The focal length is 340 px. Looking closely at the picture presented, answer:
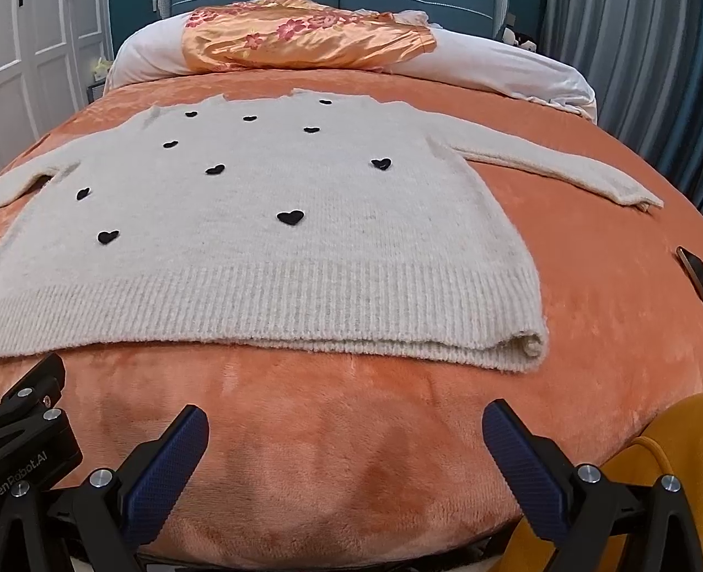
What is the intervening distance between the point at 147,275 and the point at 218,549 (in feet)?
0.56

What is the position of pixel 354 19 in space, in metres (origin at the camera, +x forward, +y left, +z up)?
(0.773, -0.015, 0.787)

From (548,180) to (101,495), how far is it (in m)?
0.50

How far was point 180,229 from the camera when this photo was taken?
236 mm

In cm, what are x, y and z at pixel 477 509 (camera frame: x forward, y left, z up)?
(12.3, -5.9, -10.2)

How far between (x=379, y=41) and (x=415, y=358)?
94.0 centimetres

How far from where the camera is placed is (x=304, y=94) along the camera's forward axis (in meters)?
0.51

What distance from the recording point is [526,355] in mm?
174

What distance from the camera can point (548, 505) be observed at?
59 mm

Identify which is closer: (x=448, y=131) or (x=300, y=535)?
(x=300, y=535)

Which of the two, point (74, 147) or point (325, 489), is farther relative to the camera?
point (74, 147)

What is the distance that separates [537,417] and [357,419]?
0.10 m

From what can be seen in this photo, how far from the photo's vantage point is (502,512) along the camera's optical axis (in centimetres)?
12.4

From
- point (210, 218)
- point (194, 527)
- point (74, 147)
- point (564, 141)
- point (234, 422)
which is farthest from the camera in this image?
point (564, 141)

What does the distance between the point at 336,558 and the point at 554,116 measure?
111.5cm

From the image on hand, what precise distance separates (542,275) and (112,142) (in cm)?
56.5

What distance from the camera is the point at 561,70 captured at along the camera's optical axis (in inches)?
34.70

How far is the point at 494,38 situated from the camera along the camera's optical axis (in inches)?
57.61

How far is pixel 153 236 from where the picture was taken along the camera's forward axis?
230 mm

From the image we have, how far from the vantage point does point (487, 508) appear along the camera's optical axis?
0.407ft

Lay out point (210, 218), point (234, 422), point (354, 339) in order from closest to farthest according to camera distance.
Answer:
point (234, 422)
point (354, 339)
point (210, 218)

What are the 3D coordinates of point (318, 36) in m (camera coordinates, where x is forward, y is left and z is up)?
(0.771, 0.088, 0.710)
